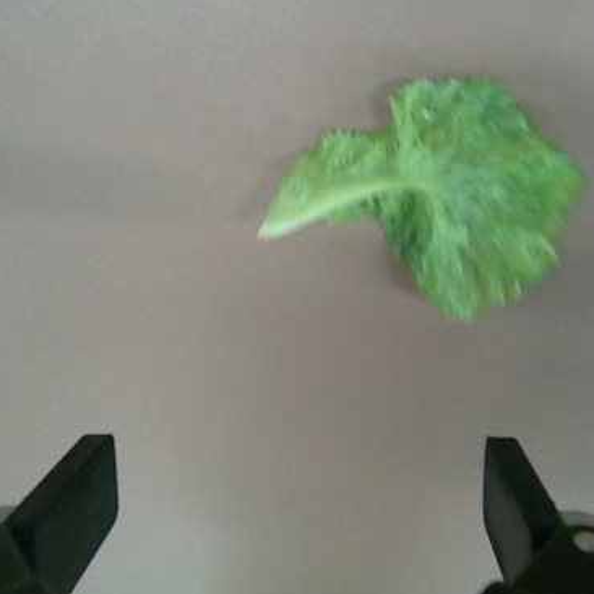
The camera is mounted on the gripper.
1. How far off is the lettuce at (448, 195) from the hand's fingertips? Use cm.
21.0
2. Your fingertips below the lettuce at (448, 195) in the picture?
yes
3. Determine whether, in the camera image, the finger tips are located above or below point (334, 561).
above
